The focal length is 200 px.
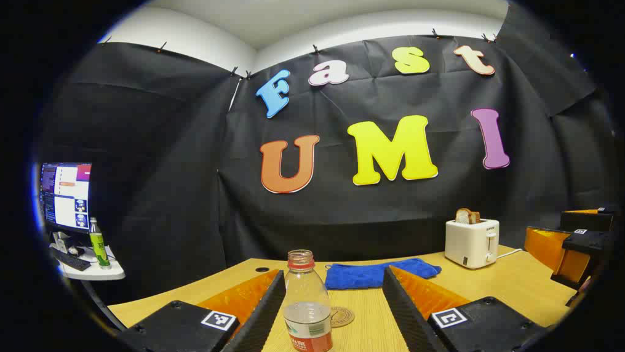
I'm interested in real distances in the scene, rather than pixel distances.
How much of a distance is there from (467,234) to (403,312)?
45.4cm

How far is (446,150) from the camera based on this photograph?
56.6cm

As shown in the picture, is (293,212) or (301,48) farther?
(301,48)

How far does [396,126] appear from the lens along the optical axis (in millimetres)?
661

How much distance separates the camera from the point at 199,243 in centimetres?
65.5

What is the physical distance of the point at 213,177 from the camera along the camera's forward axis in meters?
0.817

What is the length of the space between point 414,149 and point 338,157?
287mm

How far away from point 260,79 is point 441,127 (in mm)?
1068

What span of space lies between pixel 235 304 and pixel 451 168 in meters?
0.712

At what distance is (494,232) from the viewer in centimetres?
30.3

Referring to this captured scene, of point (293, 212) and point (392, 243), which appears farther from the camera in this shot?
point (293, 212)

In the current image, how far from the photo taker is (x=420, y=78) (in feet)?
2.168

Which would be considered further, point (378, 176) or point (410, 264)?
point (378, 176)

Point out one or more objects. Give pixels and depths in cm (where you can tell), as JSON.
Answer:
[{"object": "green bottle", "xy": [98, 244]}, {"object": "folded blue cloth", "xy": [375, 272], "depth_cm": 43.0}, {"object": "monitor", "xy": [64, 194]}, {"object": "round coaster", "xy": [342, 316], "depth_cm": 26.1}, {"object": "white toaster", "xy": [471, 242], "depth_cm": 33.9}]

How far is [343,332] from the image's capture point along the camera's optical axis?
0.210 m

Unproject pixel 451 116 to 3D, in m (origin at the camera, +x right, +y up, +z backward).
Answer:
(0.524, 0.279, -0.577)

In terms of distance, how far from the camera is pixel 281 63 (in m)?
1.048

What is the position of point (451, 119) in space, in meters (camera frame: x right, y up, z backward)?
(0.520, 0.263, -0.576)
